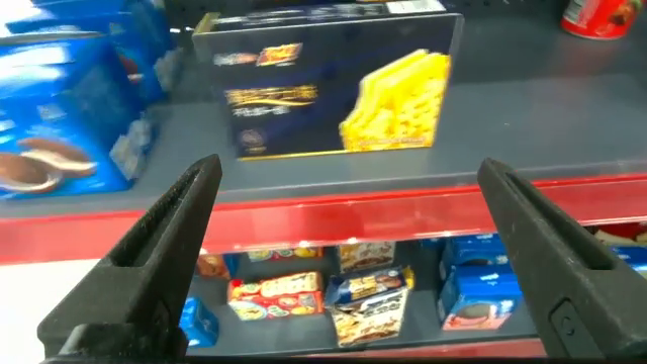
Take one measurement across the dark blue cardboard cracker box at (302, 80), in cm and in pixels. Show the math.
Physical span ≈ 16.2 cm
Endpoints: (214, 87), (449, 70)
Apparent span = sqrt((449 - 214)^2 + (87 - 70)^2) = 236 px
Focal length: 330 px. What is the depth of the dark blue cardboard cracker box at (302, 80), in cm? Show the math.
Depth = focal length * physical span / apparent span = 330 * 16.2 / 236 = 22.7 cm
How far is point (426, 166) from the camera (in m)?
0.26
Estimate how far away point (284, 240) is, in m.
0.26
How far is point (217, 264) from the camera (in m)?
0.62
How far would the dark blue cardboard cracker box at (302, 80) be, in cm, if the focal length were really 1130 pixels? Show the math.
Depth = focal length * physical span / apparent span = 1130 * 16.2 / 236 = 77.6 cm
